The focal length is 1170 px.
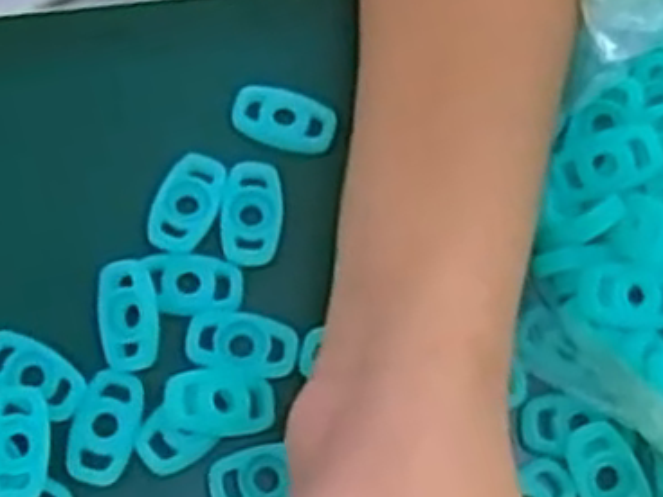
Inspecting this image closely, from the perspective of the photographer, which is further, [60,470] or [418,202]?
[60,470]

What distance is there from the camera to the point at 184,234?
34.8 centimetres

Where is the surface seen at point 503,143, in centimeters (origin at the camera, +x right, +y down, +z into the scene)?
(4.4, -2.7, 30.4)

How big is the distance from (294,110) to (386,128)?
2.05 inches

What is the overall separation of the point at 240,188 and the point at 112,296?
0.168 feet

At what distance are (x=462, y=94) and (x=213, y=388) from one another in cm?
10.6

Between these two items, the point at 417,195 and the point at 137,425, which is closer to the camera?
the point at 417,195

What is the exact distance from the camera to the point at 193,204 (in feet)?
1.167

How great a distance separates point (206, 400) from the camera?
0.326 metres

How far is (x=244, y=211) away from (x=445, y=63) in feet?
0.256

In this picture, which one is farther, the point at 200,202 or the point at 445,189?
the point at 200,202

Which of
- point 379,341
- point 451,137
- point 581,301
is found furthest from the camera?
point 581,301

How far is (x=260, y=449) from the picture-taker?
13.06 inches

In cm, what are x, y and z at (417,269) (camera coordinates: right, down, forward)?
(2.0, 0.5, 28.2)

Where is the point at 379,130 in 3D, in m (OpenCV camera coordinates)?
(0.013, -0.033, 0.326)

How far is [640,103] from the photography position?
1.127 feet

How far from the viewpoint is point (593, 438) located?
33.9 centimetres

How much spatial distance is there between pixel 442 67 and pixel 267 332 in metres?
0.092

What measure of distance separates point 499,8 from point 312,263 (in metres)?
0.096

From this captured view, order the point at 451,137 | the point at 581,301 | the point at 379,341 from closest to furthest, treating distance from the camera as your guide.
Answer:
the point at 379,341 < the point at 451,137 < the point at 581,301

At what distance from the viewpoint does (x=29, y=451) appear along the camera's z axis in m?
0.322

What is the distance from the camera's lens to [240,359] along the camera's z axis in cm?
33.8

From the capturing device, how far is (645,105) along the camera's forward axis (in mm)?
345
